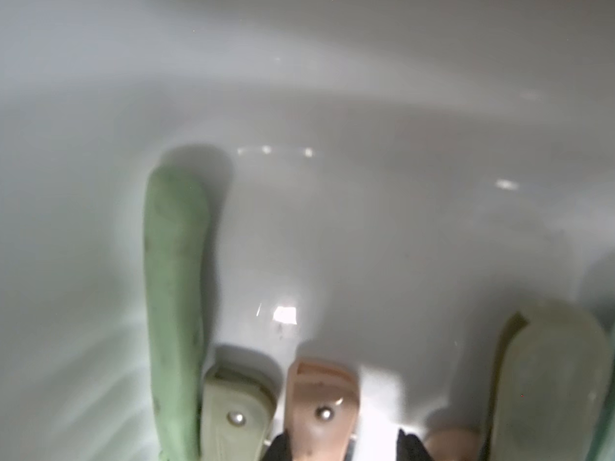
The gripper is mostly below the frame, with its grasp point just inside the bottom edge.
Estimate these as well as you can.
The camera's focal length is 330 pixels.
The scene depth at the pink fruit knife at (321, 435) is 9.6 centimetres.
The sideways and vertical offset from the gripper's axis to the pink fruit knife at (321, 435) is 0.9 centimetres left and 0.3 centimetres up.
